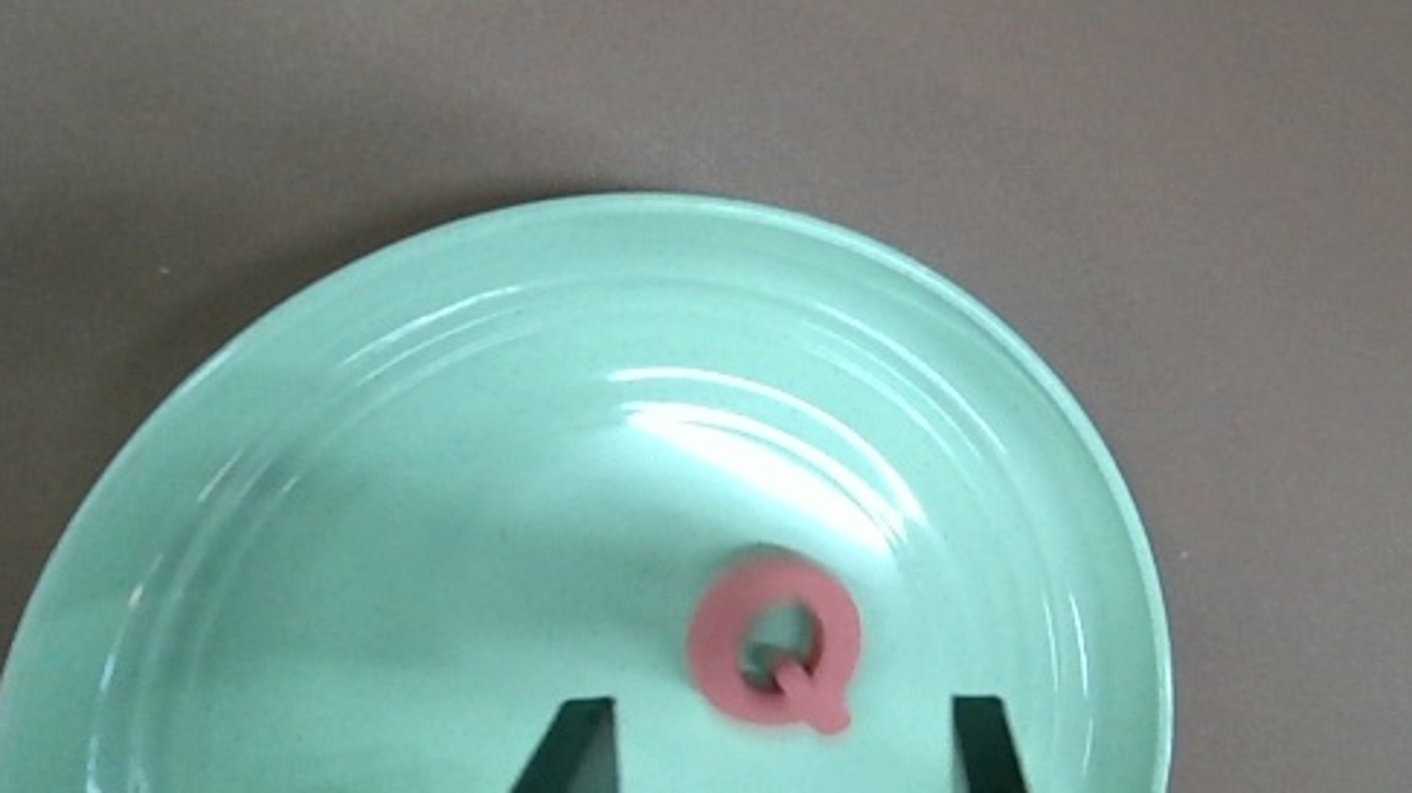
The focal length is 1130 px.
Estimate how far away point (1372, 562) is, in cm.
25.8
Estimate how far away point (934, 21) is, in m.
0.220
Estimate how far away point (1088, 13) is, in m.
0.229
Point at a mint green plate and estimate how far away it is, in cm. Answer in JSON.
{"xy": [445, 506], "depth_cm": 19.3}
